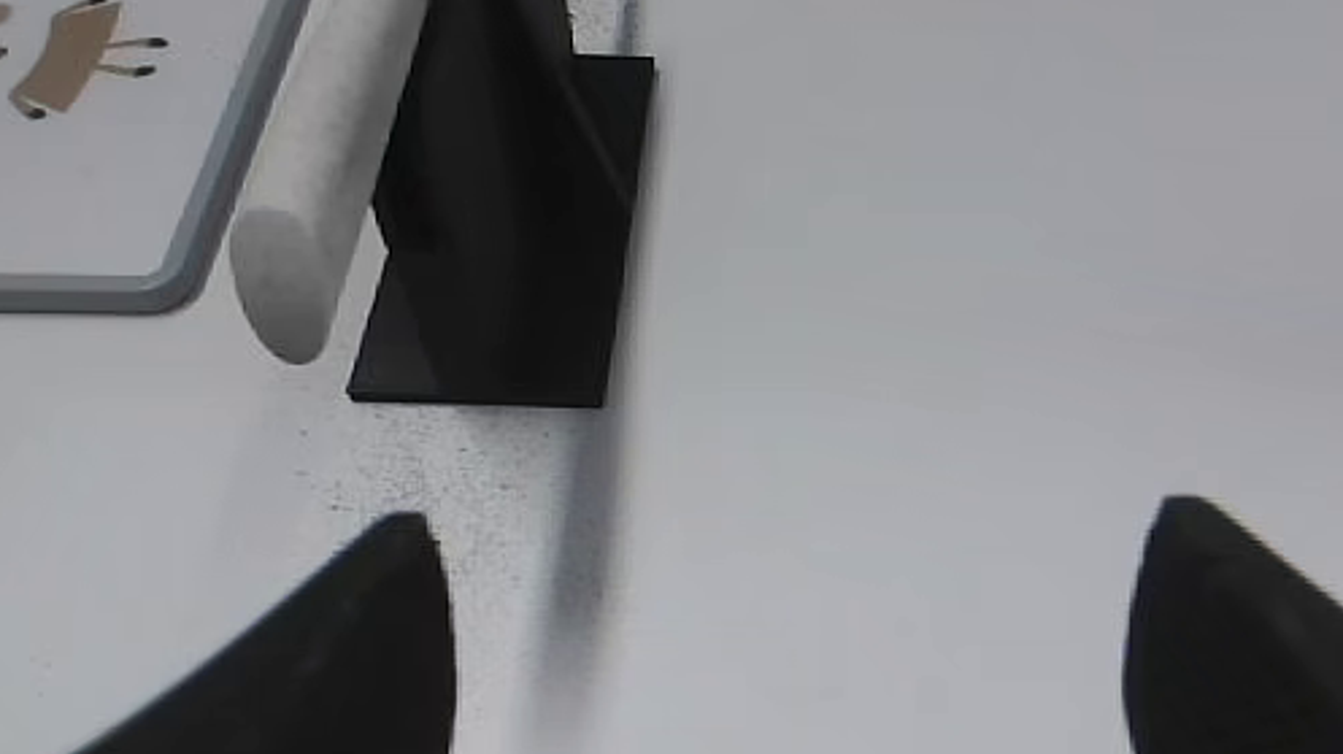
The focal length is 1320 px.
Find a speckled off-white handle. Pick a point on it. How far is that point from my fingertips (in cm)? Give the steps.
Where the fingertips would meet: at (800, 611), depth: about 12.1 cm
Speckled off-white handle: at (317, 160), depth: about 26.0 cm
Forward = object depth - fingertip depth = 26.0 - 12.1 = 13.9 cm
Right of the fingertips: about -9.5 cm
Down from the fingertips: about -5.9 cm
Distance = sqrt(forward^2 + right^2 + down^2) = sqrt(13.9^2 + (-9.5)^2 + (-5.9)^2) = 17.8 cm
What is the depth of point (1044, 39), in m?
0.502
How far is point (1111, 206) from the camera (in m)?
0.450
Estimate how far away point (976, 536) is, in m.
0.374
